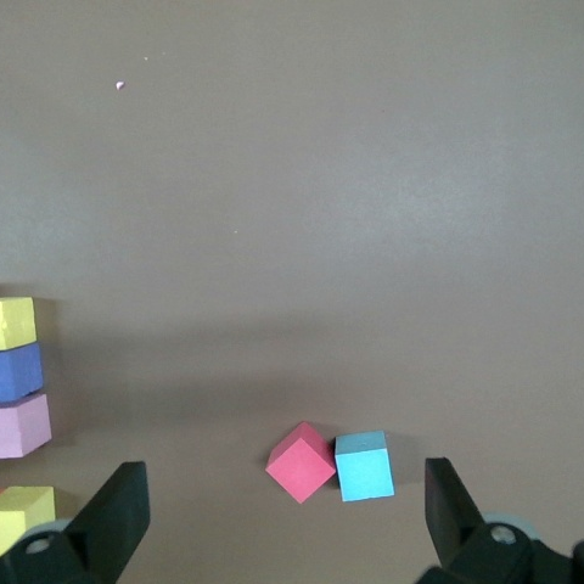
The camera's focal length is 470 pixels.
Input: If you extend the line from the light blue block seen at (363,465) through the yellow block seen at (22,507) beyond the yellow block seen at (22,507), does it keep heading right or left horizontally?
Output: left
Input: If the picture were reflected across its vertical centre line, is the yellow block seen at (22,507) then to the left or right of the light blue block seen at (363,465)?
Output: right
